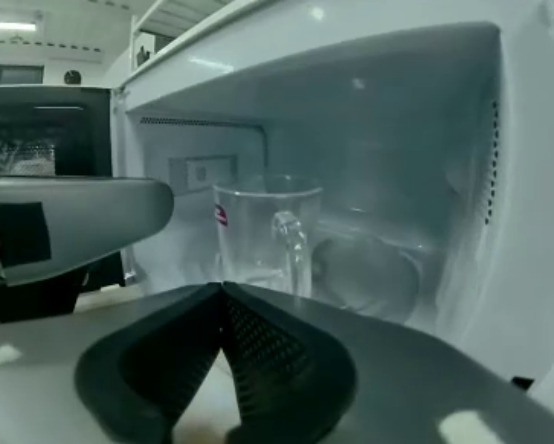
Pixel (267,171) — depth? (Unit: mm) 415 mm
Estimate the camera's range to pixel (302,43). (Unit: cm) 7.4 cm
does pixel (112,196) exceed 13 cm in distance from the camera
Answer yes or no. No
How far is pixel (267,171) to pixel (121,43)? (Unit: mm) 4417 mm
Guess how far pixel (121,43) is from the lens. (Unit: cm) 256.1 cm
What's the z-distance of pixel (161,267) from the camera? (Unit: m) 0.260 m
